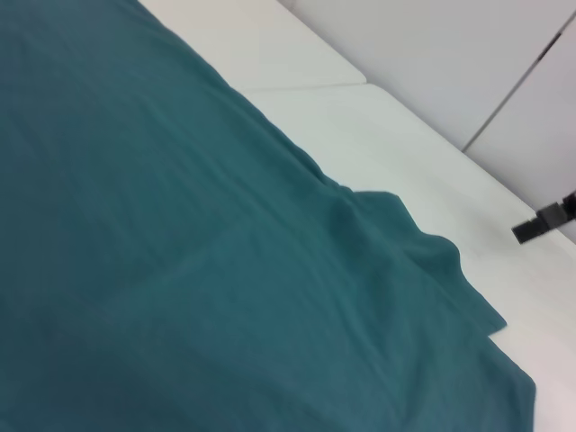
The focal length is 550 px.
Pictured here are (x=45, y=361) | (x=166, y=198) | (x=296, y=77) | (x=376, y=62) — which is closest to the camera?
(x=45, y=361)

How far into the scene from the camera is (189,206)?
0.409 metres

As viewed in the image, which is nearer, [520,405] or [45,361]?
[45,361]

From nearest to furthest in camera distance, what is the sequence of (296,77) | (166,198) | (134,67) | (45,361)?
1. (45,361)
2. (166,198)
3. (134,67)
4. (296,77)

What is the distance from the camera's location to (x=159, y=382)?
11.47 inches

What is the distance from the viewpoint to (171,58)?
0.573 m

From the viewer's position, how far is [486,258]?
0.593 m

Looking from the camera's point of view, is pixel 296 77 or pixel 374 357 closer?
pixel 374 357

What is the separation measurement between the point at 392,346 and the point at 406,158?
0.348 metres

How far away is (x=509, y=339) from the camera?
0.494m

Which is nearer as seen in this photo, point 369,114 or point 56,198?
point 56,198

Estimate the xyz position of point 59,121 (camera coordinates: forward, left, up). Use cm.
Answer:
(41.0, 16.5, 7.3)

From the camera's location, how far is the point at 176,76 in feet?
1.806

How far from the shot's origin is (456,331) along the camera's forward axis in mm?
451

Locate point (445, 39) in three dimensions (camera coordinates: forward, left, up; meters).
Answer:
(0.801, -0.237, 0.262)

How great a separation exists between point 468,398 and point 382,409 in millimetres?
85

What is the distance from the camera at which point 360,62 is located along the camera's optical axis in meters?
0.888

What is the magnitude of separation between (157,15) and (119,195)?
35.2 cm

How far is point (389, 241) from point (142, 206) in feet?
0.744

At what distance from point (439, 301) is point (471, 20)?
0.482 metres

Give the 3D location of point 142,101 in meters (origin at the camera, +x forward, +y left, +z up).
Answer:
(0.486, 0.123, 0.105)

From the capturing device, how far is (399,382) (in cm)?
37.9

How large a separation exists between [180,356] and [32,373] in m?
0.077
